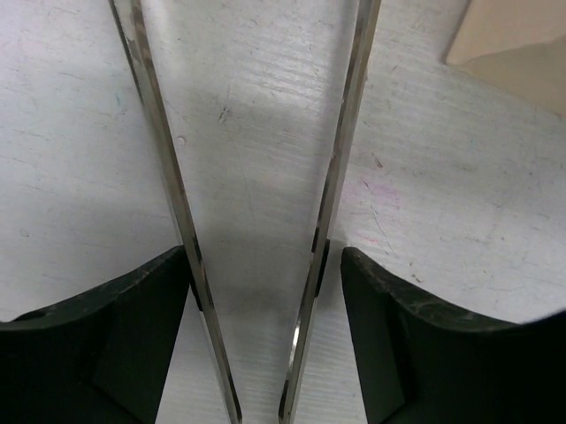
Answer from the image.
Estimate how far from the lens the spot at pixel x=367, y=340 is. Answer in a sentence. That's 0.123 meters.
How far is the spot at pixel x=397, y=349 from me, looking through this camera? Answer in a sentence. It's about 0.095 meters away.
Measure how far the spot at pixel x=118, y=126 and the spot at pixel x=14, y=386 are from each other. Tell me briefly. Approximately 0.102 meters.
